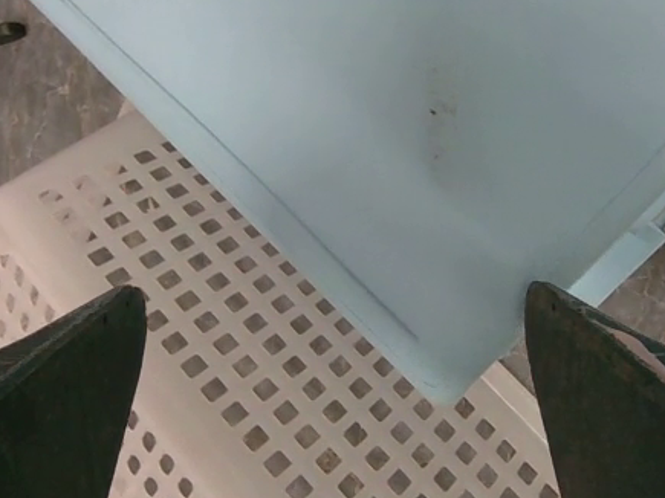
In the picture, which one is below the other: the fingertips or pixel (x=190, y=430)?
pixel (x=190, y=430)
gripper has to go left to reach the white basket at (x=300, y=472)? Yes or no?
yes
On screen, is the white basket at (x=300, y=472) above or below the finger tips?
below
